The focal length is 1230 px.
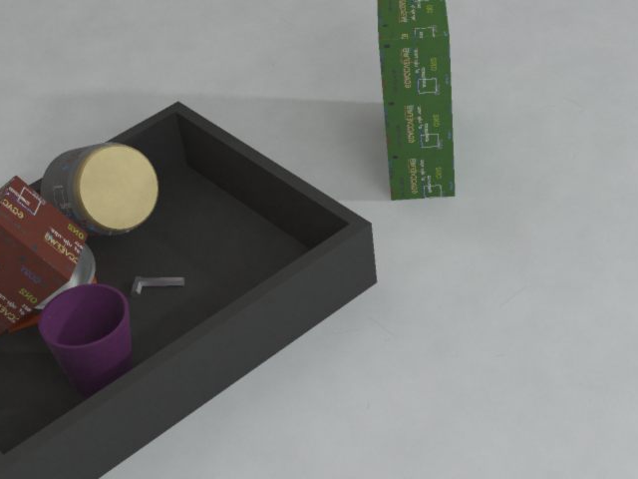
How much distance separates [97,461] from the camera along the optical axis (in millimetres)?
1018

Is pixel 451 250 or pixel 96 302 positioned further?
pixel 451 250

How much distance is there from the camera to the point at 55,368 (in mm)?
1127

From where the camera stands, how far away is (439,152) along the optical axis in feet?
4.008

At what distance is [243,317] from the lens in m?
1.063

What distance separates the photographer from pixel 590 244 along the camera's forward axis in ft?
3.887

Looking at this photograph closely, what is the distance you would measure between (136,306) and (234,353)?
0.149 metres

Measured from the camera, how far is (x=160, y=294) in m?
1.188

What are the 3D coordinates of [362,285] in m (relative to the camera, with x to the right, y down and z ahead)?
(0.041, 0.044, 1.161)

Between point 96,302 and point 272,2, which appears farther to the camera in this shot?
point 272,2

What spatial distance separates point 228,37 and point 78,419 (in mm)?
688

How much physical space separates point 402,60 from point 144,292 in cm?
33.4

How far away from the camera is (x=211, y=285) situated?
3.905 feet

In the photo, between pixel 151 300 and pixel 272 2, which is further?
pixel 272 2

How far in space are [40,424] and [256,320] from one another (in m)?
0.212

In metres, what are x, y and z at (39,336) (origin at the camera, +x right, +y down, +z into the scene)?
(-0.266, 0.092, 1.161)

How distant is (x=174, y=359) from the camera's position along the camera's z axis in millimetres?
1026

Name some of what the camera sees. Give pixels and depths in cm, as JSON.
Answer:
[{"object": "cup", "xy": [87, 325], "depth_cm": 111.1}, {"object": "jar", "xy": [102, 188], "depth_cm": 113.9}, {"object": "hex key", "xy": [155, 283], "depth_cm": 119.2}]
